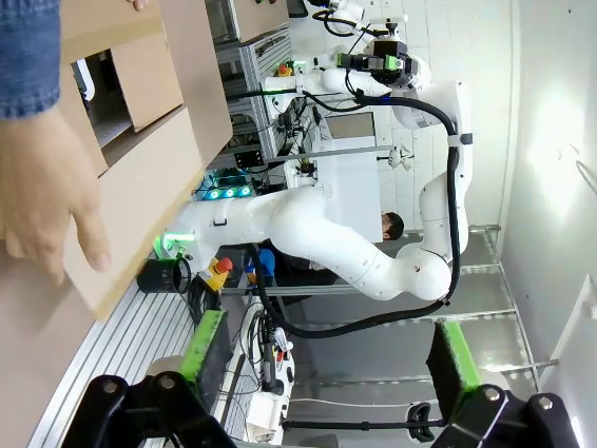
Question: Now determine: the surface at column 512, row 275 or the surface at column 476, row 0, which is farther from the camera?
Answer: The surface at column 512, row 275.

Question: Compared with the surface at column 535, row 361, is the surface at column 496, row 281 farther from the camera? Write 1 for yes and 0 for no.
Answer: 1

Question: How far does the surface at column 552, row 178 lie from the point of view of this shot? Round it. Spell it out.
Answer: Two hundred forty-three centimetres.

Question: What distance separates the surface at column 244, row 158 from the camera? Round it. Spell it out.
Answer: Two hundred nineteen centimetres.

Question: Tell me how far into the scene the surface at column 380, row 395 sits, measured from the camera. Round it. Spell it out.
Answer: Two hundred seventy-two centimetres.

